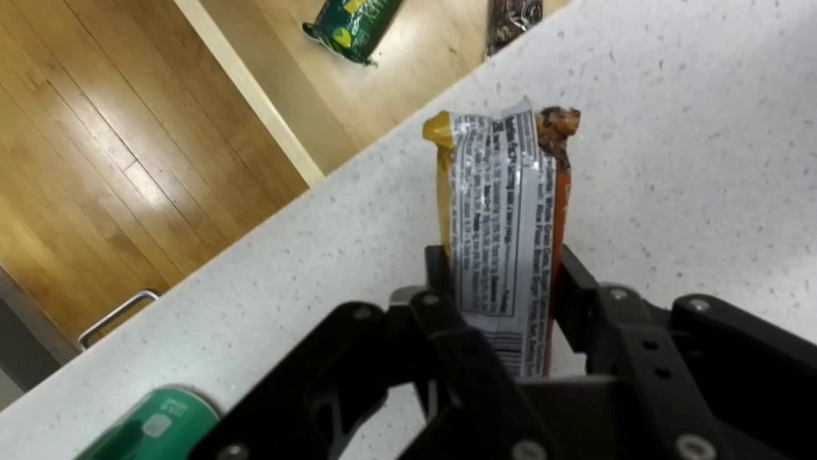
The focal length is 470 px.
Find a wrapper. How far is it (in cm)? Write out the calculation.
Pixel: (503, 165)
Edges: (440, 227), (562, 242)
Size in pixels = sqrt((562 - 440)^2 + (242 - 227)^2) = 123 px
Physical size: about 3.9 cm
Distance from the camera = focal length * physical size / size in pixels = 470 * 3.9 / 123 = 14.9 cm
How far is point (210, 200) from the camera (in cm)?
118.3
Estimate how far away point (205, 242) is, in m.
1.220
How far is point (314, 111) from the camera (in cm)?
33.8
